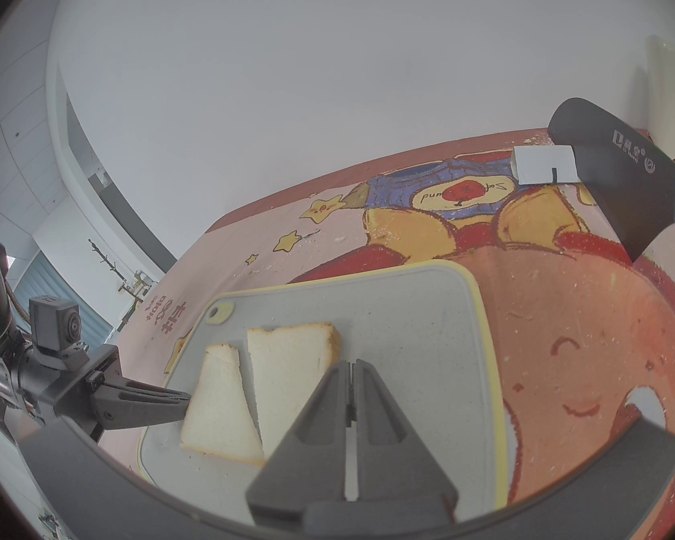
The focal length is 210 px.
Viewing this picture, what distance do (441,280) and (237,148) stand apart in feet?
1.696

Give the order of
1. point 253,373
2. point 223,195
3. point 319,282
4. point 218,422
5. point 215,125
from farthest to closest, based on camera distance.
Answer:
point 223,195 → point 215,125 → point 319,282 → point 253,373 → point 218,422

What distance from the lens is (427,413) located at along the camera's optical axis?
7.2 centimetres

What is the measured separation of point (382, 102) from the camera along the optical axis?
261 millimetres

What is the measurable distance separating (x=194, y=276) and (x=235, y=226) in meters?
0.147

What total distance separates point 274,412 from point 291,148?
43.1 centimetres

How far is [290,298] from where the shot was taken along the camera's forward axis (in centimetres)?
16.5

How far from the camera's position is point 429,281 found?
116mm

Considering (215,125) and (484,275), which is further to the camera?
(215,125)

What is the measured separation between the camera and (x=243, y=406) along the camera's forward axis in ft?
0.333

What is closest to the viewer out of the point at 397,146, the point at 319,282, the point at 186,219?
the point at 319,282

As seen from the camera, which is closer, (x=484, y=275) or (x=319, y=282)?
(x=484, y=275)

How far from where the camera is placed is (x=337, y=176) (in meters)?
0.349

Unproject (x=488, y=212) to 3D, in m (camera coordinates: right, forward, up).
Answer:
(0.117, 0.134, 0.044)

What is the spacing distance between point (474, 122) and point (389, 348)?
0.339 metres

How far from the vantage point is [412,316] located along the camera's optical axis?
0.107 meters

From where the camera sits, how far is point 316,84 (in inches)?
10.57

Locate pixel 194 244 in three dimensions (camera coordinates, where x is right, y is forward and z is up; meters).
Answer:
(-0.416, 0.540, 0.068)

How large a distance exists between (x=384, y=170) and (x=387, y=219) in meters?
0.134

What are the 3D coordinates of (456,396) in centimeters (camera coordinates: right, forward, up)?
(4.8, 7.1, -5.3)

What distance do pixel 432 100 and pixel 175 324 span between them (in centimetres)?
48.4

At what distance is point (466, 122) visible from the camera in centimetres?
23.4

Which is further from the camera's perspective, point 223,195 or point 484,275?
point 223,195
